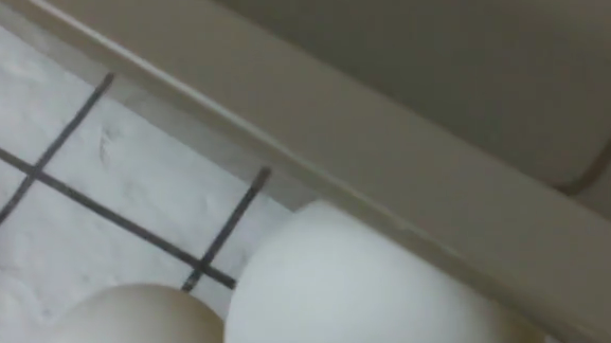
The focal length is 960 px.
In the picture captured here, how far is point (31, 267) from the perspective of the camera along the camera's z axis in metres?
0.221

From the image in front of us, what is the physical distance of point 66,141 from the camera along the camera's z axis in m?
0.237

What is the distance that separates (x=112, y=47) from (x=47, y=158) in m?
0.108

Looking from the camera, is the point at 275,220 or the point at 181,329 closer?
the point at 181,329

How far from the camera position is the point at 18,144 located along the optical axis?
9.34 inches

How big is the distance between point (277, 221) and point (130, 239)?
1.34 inches

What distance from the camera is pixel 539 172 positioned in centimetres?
22.1

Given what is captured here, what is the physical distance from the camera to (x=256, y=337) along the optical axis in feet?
0.371

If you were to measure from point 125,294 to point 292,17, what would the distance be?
0.316ft

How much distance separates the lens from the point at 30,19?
142 mm

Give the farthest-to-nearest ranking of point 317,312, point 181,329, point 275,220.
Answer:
point 275,220 → point 181,329 → point 317,312

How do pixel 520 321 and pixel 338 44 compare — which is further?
pixel 338 44

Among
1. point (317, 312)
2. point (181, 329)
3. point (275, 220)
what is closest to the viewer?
point (317, 312)

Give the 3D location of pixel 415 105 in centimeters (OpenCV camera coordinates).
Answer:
(2.7, -1.6, 23.2)

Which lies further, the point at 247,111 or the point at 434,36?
the point at 434,36

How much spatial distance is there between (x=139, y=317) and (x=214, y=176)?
5.9cm

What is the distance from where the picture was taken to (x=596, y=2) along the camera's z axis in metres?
0.243

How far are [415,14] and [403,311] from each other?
148mm

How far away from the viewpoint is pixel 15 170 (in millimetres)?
234

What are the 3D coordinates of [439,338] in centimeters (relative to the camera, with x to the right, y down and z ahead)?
(1.5, 1.9, 10.8)

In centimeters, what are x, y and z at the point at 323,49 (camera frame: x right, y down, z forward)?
(0.5, -3.1, 24.2)

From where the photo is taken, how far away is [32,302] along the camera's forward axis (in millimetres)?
217

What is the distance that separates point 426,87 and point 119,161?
0.076 metres
